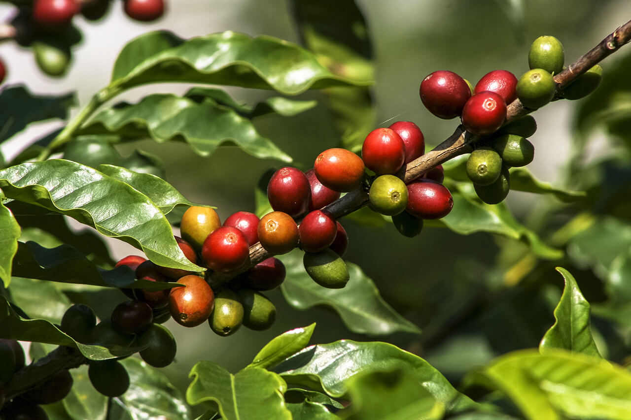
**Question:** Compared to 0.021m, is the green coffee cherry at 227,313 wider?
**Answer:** no

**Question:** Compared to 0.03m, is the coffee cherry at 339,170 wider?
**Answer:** no

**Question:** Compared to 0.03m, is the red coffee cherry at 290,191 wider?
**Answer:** no

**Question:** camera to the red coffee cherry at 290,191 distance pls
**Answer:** about 0.294m

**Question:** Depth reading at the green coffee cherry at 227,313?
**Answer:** about 0.301m

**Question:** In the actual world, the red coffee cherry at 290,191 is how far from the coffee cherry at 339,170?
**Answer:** about 0.019m

